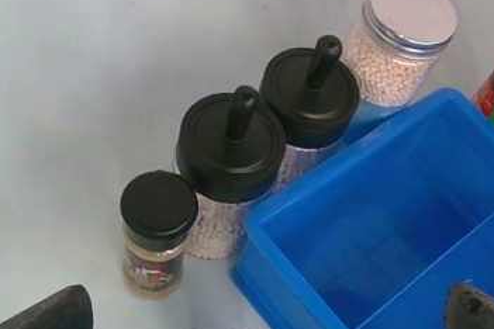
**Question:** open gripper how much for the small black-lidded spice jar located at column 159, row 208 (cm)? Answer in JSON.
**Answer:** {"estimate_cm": 3.3}

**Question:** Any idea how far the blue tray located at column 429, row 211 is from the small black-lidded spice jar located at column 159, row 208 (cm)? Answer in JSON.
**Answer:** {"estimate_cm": 24.0}

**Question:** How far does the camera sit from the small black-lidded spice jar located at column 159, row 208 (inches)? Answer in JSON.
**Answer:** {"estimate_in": 12.6}

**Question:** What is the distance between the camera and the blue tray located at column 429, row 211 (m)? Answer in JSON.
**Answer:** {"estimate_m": 0.476}

